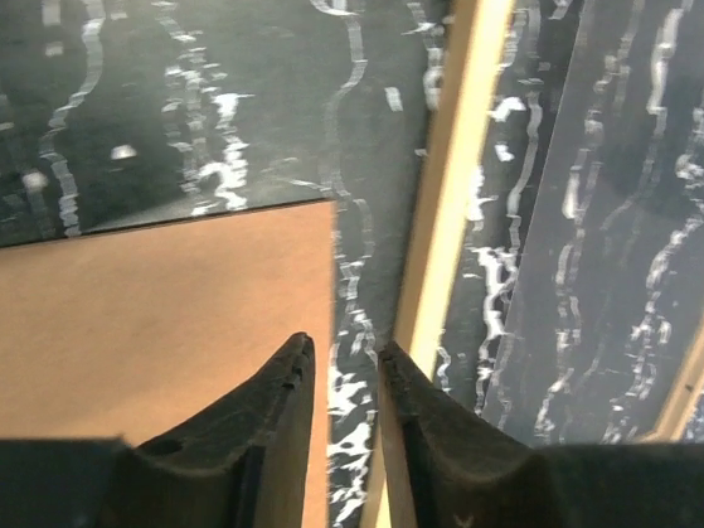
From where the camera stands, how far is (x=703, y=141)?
0.336 meters

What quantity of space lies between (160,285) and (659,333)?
378 millimetres

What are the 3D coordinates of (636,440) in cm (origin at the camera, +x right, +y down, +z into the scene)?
(25.0, 15.4, 46.9)

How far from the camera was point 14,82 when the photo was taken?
0.151 metres

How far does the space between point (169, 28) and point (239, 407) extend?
0.411ft

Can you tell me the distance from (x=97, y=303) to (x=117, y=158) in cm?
5.0

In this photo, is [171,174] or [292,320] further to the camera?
[292,320]

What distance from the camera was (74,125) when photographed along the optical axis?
16.3cm

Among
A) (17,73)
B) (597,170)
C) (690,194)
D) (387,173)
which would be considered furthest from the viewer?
(690,194)

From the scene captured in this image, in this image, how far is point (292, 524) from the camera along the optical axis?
110 millimetres

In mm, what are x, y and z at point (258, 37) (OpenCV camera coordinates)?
(-30, -74, 179)

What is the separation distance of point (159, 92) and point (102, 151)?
2.5 centimetres

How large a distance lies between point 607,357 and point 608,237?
4.25 inches

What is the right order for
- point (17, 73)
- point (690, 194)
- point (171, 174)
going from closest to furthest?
point (17, 73) < point (171, 174) < point (690, 194)

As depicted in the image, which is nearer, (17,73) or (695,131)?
(17,73)

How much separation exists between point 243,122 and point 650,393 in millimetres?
420

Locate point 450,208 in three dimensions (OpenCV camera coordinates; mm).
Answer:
(43, -24, 237)

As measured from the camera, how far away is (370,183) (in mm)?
225

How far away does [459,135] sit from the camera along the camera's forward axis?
22.6 centimetres

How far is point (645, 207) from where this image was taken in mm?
333

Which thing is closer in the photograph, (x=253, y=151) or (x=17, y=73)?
(x=17, y=73)

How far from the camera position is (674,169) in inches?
13.10

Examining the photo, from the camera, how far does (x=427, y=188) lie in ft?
0.782
